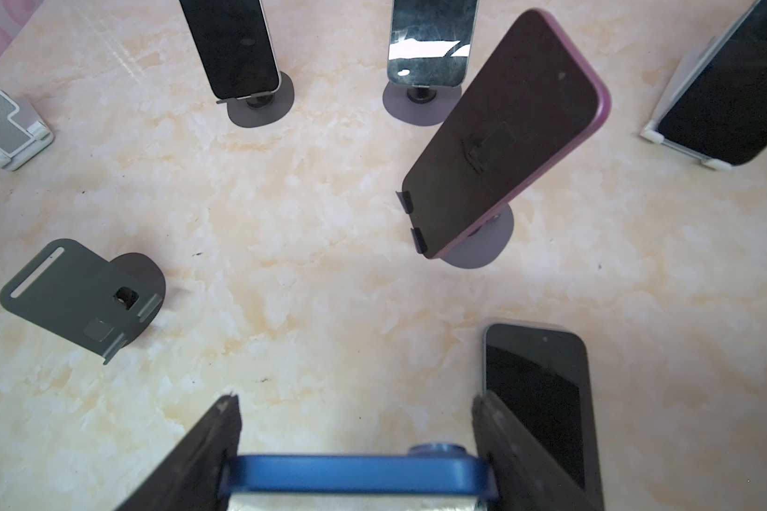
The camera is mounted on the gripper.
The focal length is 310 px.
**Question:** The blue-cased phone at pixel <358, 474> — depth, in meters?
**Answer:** 0.073 meters.

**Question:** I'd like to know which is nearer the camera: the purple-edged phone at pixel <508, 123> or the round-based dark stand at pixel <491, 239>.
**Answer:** The purple-edged phone.

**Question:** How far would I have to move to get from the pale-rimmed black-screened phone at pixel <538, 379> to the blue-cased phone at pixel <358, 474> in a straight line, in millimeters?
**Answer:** 205 millimeters.

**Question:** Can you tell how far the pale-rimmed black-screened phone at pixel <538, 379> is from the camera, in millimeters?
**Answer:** 224 millimeters.

